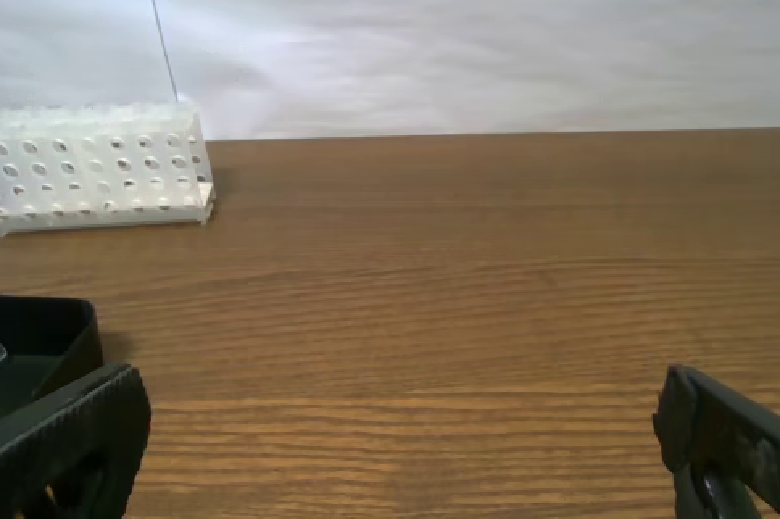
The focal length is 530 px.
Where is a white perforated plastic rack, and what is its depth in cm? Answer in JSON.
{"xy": [97, 165], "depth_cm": 42.7}
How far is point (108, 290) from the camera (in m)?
0.386
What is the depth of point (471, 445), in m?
0.281
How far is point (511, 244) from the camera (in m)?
0.437
